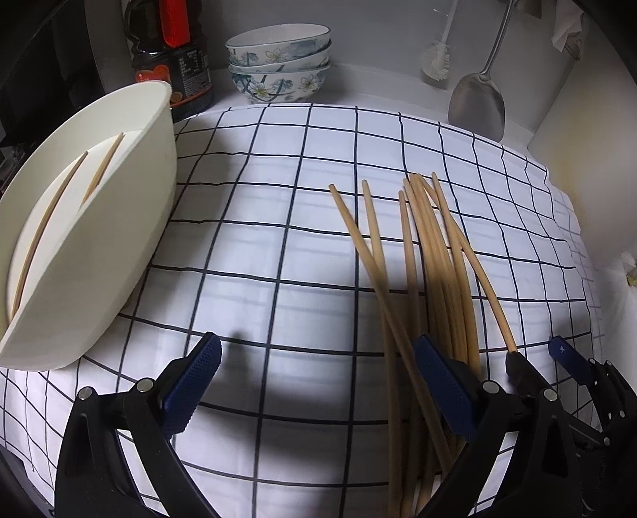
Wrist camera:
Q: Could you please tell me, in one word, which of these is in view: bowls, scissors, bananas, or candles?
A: Bowls
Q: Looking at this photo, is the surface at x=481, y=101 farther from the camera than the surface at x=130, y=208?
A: yes
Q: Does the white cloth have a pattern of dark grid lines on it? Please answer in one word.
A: Yes
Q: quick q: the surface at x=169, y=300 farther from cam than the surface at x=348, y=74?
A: no
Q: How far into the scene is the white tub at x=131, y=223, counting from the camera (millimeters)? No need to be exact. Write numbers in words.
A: one hundred two millimetres
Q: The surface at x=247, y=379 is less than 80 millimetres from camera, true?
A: no
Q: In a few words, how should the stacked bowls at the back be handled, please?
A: Gently, keeping the stack upright
